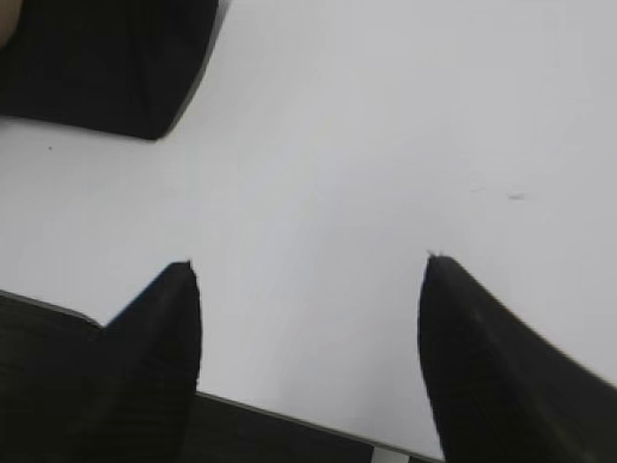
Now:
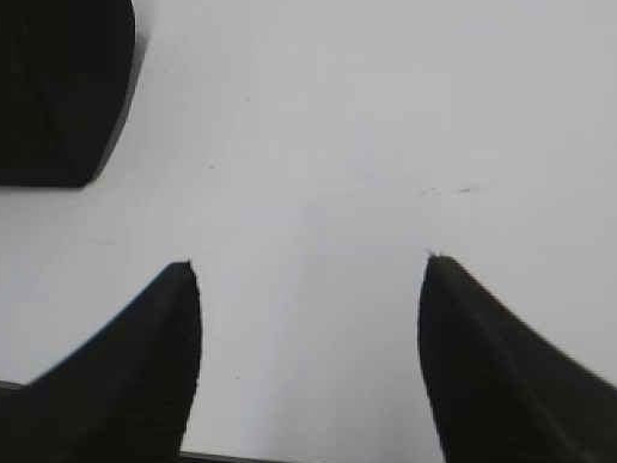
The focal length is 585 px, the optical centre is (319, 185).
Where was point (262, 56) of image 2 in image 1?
[336, 36]
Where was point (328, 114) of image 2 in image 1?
[391, 103]
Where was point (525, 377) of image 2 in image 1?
on the gripper
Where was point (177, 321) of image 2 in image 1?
on the gripper
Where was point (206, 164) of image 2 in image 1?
[269, 135]
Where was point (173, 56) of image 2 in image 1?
[252, 24]
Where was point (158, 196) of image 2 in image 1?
[222, 159]
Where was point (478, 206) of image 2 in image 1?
[523, 215]
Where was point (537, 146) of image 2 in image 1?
[590, 165]
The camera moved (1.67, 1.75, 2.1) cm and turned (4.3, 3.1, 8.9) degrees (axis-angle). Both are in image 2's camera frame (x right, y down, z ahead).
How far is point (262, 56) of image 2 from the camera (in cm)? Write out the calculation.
In image 1: (336, 36)
Lens distortion: small
Without the rotation = (336, 36) rotated by (-4.3, -3.1, -8.9) degrees = (285, 83)
Shift in y = 83 - 56 = 27 px
Pixels from centre = 83 - 185 = -102 px
Depth = (focal length * move down - pixels from centre * move ahead) / shift = (585 * 1.75 - (-102) * 2.1) / 27 = (1023.75 - (-214.2)) / 27 = 1237.95 / 27 = 45.9 cm
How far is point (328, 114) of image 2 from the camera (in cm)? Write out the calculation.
In image 1: (391, 103)
Lens distortion: small
Without the rotation = (391, 103) rotated by (-4.3, -3.1, -8.9) degrees = (349, 140)
Shift in y = 140 - 114 = 26 px
Pixels from centre = 140 - 185 = -45 px
Depth = (focal length * move down - pixels from centre * move ahead) / shift = (585 * 1.75 - (-45) * 2.1) / 26 = (1023.75 - (-94.5)) / 26 = 1118.25 / 26 = 43.0 cm
